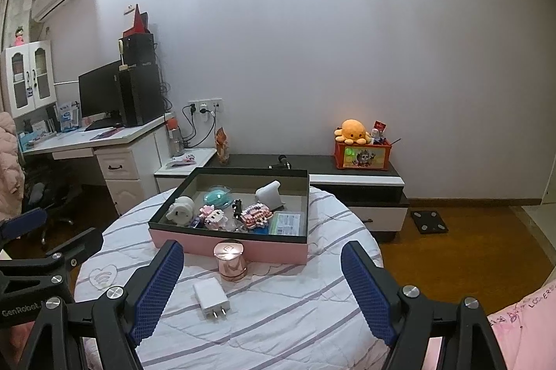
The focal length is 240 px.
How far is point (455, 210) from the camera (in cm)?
150.1
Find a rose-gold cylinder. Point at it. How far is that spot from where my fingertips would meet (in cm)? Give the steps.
Where the fingertips would meet: pixel (263, 247), depth ~ 12.9 cm
Rose-gold cylinder: pixel (230, 261), depth ~ 33.2 cm
Ahead = object depth - fingertip depth = 33.2 - 12.9 = 20.3 cm
Right of the fingertips ~ -4.5 cm
Down from the fingertips ~ 7.9 cm
Straight-line distance = sqrt(ahead**2 + right**2 + down**2) = sqrt(20.3**2 + (-4.5)**2 + 7.9**2) = 22.2 cm
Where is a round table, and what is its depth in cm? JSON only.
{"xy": [265, 343], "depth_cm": 24.8}
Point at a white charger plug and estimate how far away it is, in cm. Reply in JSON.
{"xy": [210, 295], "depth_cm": 30.3}
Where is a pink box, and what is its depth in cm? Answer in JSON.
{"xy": [195, 241], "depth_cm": 38.9}
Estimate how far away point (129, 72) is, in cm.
115.6
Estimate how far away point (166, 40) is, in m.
1.349
